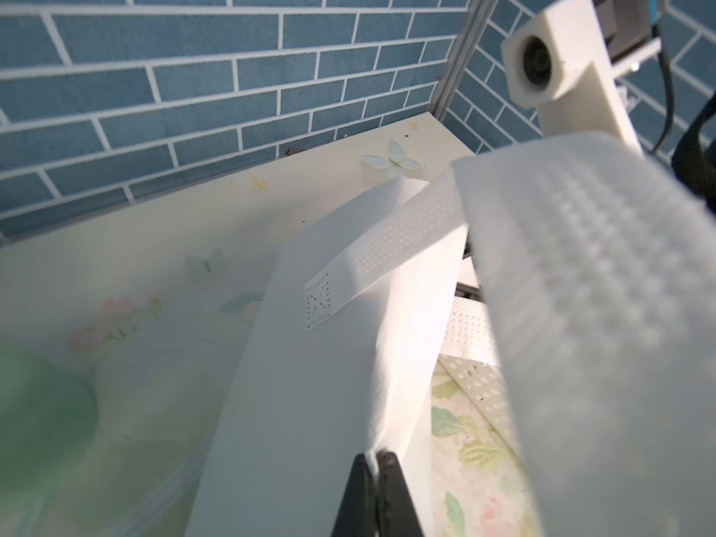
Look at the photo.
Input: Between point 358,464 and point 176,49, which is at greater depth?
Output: Point 176,49.
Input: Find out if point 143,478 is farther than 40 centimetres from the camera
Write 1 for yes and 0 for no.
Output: 0
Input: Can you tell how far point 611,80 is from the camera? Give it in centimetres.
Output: About 10.9 centimetres.
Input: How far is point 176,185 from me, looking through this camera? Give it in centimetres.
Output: About 43.1 centimetres.
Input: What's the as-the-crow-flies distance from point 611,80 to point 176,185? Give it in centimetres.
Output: About 46.8 centimetres.
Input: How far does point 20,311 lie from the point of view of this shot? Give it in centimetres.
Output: About 29.7 centimetres.
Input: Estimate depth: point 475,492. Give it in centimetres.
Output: About 30.0 centimetres.
